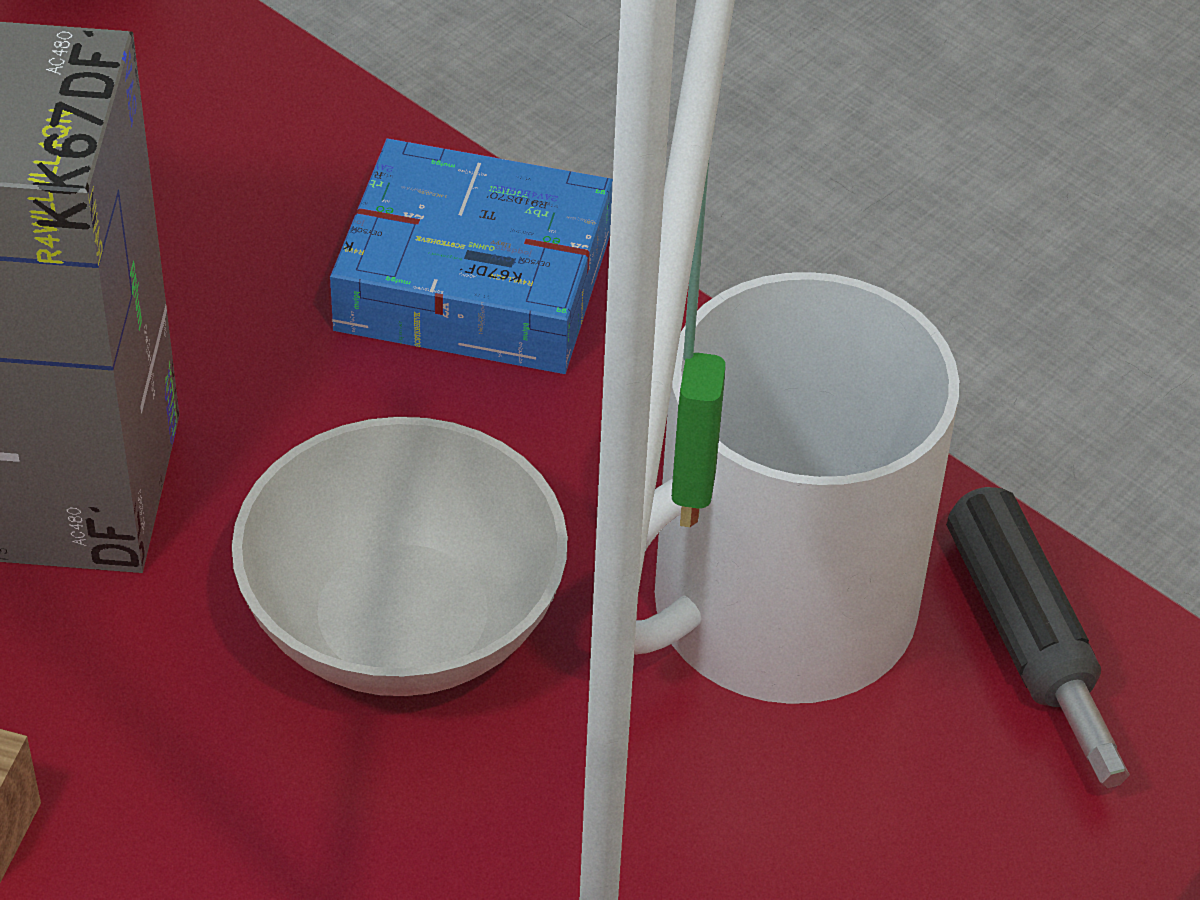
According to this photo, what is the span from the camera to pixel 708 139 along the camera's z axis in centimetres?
60.5

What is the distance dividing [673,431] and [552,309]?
12.7 centimetres

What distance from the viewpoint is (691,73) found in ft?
2.00

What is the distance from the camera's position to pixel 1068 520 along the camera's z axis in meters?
1.74

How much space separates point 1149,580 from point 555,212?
2.732 ft

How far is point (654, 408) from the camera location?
22.78 inches

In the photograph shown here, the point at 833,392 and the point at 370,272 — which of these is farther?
the point at 370,272

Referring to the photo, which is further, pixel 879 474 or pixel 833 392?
pixel 833 392

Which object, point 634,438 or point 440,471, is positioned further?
point 440,471

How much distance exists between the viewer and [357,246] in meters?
0.95

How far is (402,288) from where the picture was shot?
940 mm

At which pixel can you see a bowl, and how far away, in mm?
(399, 554), 896 mm

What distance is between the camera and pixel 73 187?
769 millimetres

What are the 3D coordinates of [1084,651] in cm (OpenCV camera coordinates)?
(14.6, 6.1, 85.6)

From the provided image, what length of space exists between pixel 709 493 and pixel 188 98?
0.38 meters

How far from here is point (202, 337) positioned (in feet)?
3.15

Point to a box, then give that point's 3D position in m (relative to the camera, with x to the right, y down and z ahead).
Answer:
(472, 255), at (-0.043, -0.065, 0.951)

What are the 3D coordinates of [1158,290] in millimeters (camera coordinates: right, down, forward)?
(366, -105, 1868)

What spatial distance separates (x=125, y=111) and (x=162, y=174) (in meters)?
0.20
